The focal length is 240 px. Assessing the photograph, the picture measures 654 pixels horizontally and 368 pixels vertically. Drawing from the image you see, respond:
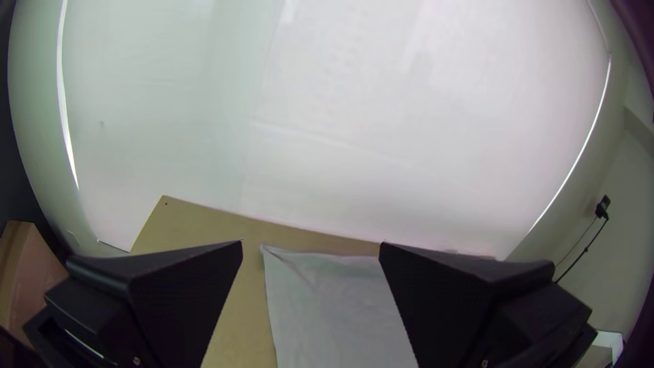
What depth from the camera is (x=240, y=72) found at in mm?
381

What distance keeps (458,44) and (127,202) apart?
36.45 inches

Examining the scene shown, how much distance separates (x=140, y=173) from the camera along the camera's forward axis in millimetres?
487

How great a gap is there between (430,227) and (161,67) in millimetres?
812

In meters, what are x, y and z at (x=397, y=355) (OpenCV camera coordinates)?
(0.175, 0.346, 0.368)

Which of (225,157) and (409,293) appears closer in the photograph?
(409,293)

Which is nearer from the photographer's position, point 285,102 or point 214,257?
point 214,257

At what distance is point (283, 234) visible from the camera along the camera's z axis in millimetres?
559

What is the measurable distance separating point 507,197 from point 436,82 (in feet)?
1.767

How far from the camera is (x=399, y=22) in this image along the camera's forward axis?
1.082ft

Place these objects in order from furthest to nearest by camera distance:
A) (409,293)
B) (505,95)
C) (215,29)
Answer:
(505,95)
(215,29)
(409,293)

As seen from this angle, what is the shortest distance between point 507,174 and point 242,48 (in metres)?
0.788

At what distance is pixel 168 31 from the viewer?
0.308 metres

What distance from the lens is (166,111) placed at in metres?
0.406

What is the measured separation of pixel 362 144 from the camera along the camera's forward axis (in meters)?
0.483

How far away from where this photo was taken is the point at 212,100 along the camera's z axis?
407mm

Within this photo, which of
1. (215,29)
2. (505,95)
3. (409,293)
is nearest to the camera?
(409,293)

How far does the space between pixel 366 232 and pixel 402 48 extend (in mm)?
481

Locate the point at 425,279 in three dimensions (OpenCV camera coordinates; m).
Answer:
(0.038, 0.031, 0.069)

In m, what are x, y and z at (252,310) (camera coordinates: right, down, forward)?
(-0.110, 0.228, 0.383)

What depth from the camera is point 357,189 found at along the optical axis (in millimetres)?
552

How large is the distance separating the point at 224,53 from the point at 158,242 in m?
0.404
